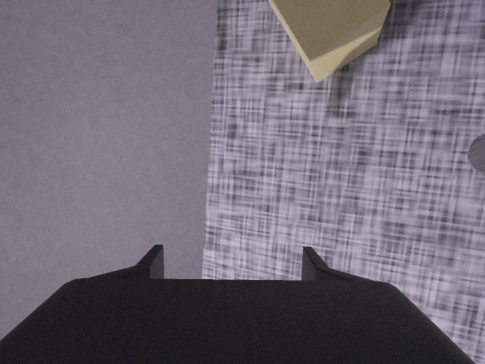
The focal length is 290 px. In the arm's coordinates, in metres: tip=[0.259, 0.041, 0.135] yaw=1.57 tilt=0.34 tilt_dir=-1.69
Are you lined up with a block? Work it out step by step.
Block: at (331, 29)
Where the gripper would land: (268, 227)
Gap right in the picture ≈ 0.039 m
Gap up in the picture ≈ 0.113 m
Picture right, in the arm's axes = (cos(yaw), sin(yaw)) = (cos(1.57), sin(1.57)) = (0.001, 1.000)
Picture up, in the arm's axes = (-sin(yaw), cos(yaw)) = (-1.000, 0.001)
Move = gap right × picture right + gap up × picture up = 0.039 × (0.001, 1.000) + 0.113 × (-1.000, 0.001) = (-0.113, 0.039) m
New position = tip + move = (0.259, 0.041) + (-0.113, 0.039) = (0.146, 0.080) m
Distance to move = √((-0.113)² + 0.039²) = 0.120 m
Lined up (within 0.02 m)? 0.120 ≥ 0.02, so no
